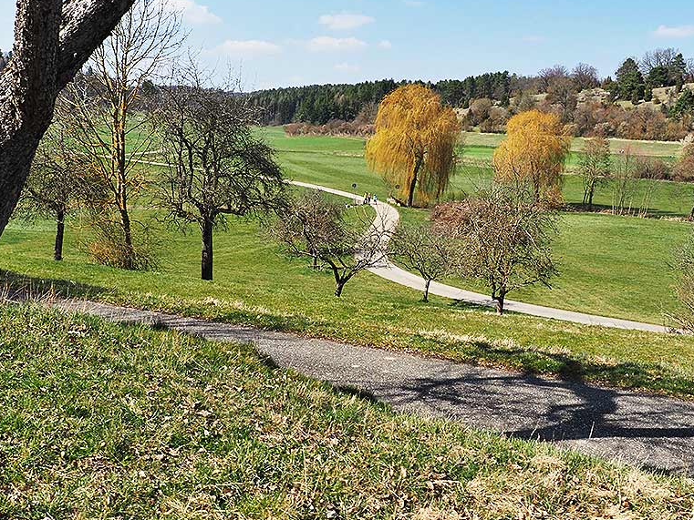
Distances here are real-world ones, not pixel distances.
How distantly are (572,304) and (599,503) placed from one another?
33.7 m

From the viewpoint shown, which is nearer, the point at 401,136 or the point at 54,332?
the point at 54,332

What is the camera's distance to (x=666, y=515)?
400cm

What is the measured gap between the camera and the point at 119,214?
80.0 feet

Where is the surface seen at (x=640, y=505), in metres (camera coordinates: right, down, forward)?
(2.22, 1.86, 4.12)

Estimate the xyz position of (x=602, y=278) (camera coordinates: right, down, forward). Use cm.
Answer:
(1964, 141, 4224)

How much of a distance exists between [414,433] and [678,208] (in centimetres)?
8149

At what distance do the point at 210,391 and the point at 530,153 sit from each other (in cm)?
5810

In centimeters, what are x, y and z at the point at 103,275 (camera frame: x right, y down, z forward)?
(-674, 43, 1560)

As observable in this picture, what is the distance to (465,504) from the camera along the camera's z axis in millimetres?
4013

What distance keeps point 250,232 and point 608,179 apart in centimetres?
5158

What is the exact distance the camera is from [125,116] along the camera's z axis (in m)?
21.4

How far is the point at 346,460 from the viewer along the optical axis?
14.6 feet

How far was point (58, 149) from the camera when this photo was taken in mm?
22344

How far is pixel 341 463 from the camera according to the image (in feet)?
14.5

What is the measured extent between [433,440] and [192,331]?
5.72 metres

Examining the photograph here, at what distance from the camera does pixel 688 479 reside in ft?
16.8

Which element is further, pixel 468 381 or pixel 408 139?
pixel 408 139

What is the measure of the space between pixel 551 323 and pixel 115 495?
12907mm

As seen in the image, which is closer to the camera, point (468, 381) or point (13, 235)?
point (468, 381)

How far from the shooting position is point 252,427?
484 centimetres

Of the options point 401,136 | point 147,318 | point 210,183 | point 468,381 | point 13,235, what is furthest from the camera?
point 401,136

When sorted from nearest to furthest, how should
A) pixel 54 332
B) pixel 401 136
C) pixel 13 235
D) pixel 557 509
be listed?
pixel 557 509, pixel 54 332, pixel 13 235, pixel 401 136
